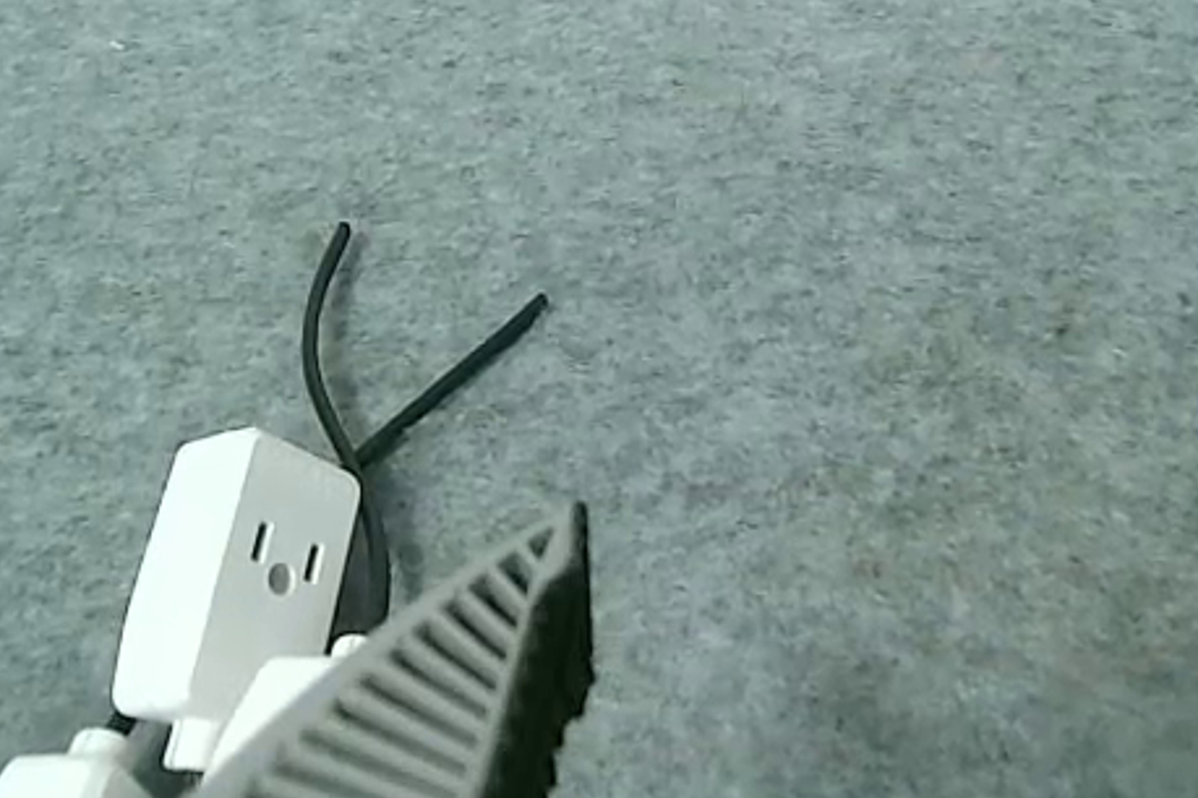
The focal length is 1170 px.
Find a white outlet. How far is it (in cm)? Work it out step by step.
Position in the image: (241, 567)
Opposite edges: (185, 766), (283, 442)
Size in pixels = √((283 - 185)² + (766 - 442)²) = 338 px
Physical size ≈ 5.6 cm
Distance = focal length · physical size / size in pixels = 1170 · 5.6 / 338 = 19.4 cm
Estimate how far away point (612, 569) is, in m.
0.23
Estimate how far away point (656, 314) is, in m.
0.28
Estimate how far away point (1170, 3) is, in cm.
35.0
